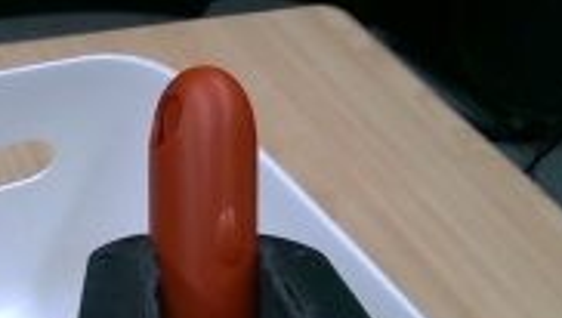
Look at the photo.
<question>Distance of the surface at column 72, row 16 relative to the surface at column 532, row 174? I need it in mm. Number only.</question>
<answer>1171</answer>
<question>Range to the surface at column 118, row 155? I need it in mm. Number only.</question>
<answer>315</answer>
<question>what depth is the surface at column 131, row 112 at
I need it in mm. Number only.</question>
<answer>302</answer>
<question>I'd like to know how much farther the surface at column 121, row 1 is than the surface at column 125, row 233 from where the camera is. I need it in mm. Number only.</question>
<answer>1119</answer>
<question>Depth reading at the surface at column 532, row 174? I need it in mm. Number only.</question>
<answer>1808</answer>
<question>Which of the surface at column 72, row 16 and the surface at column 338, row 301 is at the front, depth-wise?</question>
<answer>surface at column 338, row 301</answer>
